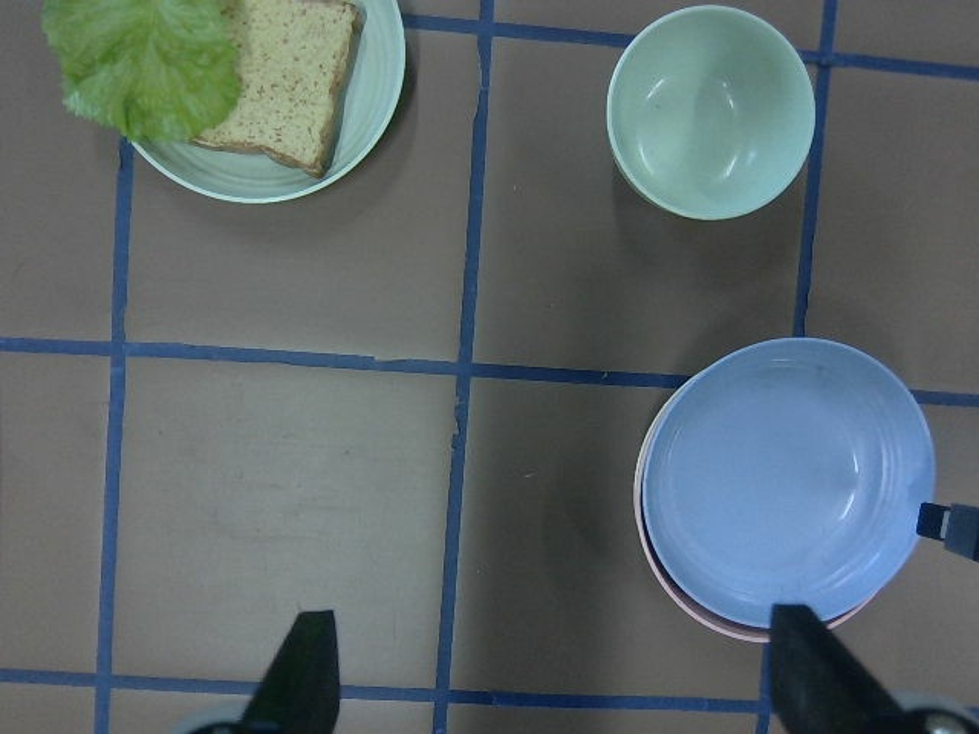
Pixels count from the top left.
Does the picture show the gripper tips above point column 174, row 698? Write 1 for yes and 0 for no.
1.
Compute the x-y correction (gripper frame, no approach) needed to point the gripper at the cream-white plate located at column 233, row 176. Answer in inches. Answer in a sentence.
In the gripper frame, pointing the fingers straight at the cream-white plate located at column 233, row 176 calls for a shift of 7.6 inches left and 6.0 inches up.
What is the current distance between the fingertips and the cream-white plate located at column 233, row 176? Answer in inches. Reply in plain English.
About 16.6 inches from the cream-white plate located at column 233, row 176.
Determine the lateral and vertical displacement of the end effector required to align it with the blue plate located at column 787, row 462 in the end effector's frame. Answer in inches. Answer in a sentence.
In the end effector's frame, pointing the fingers straight at the blue plate located at column 787, row 462 calls for a shift of 7.8 inches right and 2.0 inches down.
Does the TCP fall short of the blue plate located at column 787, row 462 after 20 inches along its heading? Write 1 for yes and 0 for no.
0
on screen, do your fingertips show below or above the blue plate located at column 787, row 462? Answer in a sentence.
In the picture, the fingertips are below the blue plate located at column 787, row 462.
